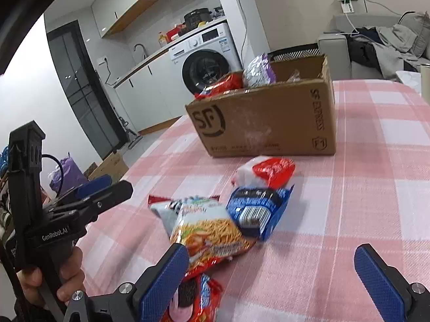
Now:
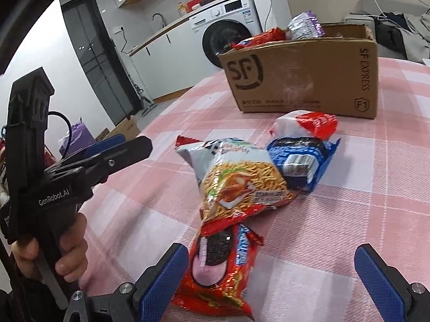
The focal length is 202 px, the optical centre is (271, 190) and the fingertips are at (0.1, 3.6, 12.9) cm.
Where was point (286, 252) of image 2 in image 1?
[245, 294]
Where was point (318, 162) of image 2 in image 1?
[270, 212]
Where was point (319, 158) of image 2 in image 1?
[271, 208]
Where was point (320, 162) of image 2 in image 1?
[272, 212]
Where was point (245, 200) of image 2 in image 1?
[205, 253]
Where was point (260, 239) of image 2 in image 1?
[220, 286]
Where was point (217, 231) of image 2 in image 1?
[184, 281]
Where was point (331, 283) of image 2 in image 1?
[284, 319]
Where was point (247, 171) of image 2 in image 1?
[203, 230]
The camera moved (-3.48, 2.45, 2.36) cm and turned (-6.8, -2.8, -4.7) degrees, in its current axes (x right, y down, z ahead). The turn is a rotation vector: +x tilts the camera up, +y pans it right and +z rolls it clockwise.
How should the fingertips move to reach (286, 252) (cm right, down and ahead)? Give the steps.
In image 1: (245, 294)
Lens distortion: too large to triangulate
Estimated depth ≈ 15.7 cm
Right of the camera ≈ 1.2 cm
Down from the camera ≈ 5.0 cm
Offset = (right, down, depth) - fingertips = (1.2, 5.0, 15.7) - (0.1, 3.6, 12.9) = (1.1, 1.4, 2.8) cm
Between the fingers? no
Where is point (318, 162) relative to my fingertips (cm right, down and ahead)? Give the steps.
In image 1: (270, 212)
Lens distortion: small
Without the rotation = (270, 212) rotated by (6.8, 2.8, 4.7) degrees = (279, 188)
Parallax in x = 279 - 318 = -39 px
Pixels from centre = 279 - 271 = 8 px
Depth = (focal length × move right - pixels from centre × move ahead) / parallax = (202 × (-3.48) - 8 × 2.36) / (-39) = (-702.96 - 18.88) / (-39) = -721.84 / (-39) = 18.5 cm
Right of the camera = (x - centre x) × depth / focal length = (318 - 271) × 18.5 / 202 = 4.3 cm
Down from the camera = (y - centre y) × depth / focal length = (162 - 190) × 18.5 / 202 = -2.6 cm
Offset = (right, down, depth) - fingertips = (4.3, -2.6, 18.5) - (0.1, 3.6, 12.9) = (4.2, -6.2, 5.6) cm
Between the fingers? no
